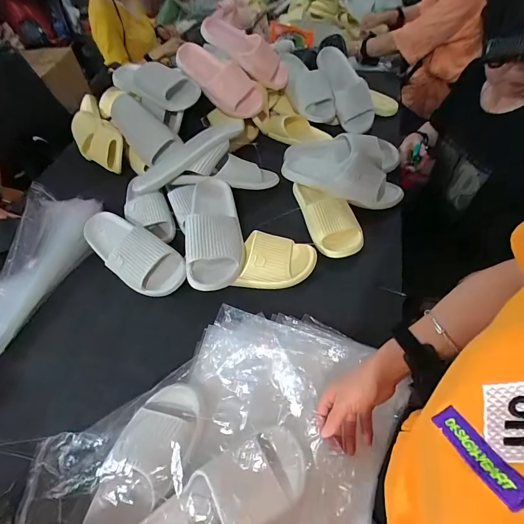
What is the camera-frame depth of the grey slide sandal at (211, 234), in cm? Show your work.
Edges: (209, 177), (213, 291)
True size across the view ≈ 23.7 cm
Size in pixels = sqrt((213 - 209)^2 + (291 - 177)^2) = 114 px
Focal length ≈ 340 px
Depth = focal length * true size / size in pixels = 340 * 23.7 / 114 = 70.7 cm
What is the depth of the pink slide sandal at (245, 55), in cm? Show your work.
Edges: (205, 18), (287, 82)
True size across the view ≈ 30.3 cm
Size in pixels = sqrt((287 - 205)^2 + (82 - 18)^2) = 104 px
Depth = focal length * true size / size in pixels = 340 * 30.3 / 104 = 99.1 cm
